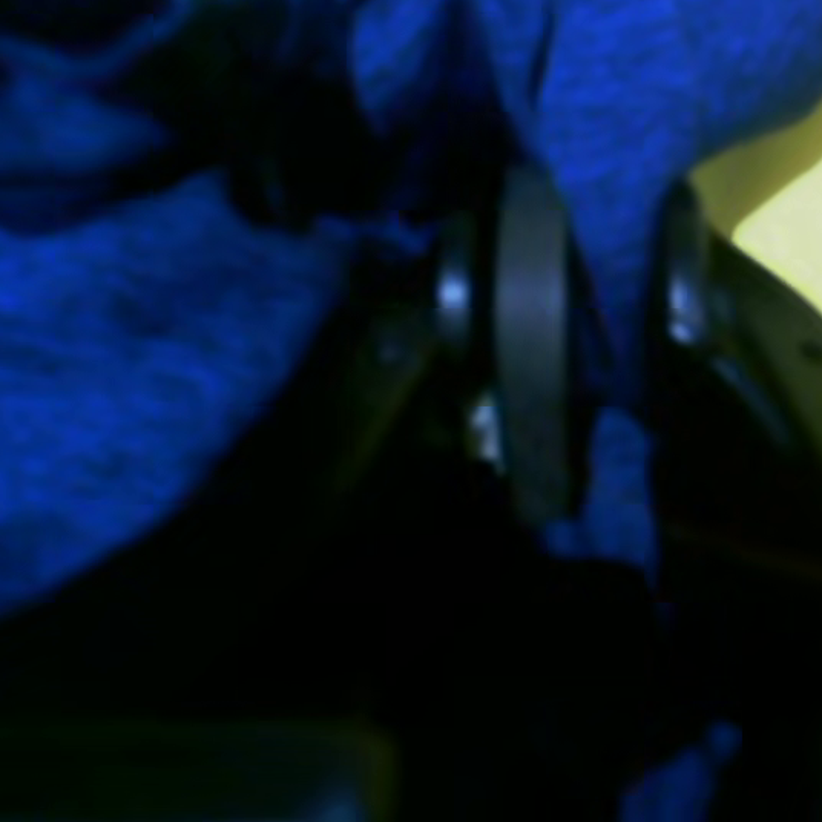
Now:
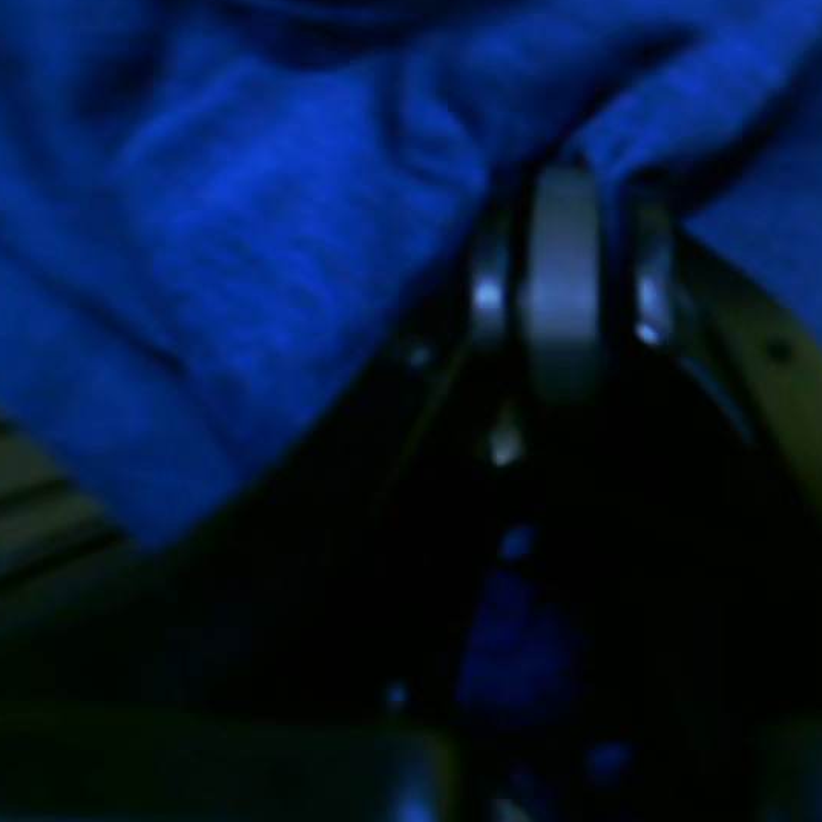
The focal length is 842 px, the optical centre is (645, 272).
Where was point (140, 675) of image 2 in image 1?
on the gripper
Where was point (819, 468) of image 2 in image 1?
on the gripper
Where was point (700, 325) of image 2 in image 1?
on the gripper
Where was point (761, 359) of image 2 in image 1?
on the gripper
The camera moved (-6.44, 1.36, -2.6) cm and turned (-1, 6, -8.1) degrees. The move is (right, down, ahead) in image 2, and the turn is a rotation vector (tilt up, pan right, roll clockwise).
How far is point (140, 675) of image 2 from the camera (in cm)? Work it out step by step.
In image 1: it moves with the camera, so can't triangulate
Depth by eye ≈ 4.7 cm
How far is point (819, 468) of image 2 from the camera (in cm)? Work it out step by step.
In image 1: it moves with the camera, so can't triangulate
Depth by eye ≈ 6.8 cm
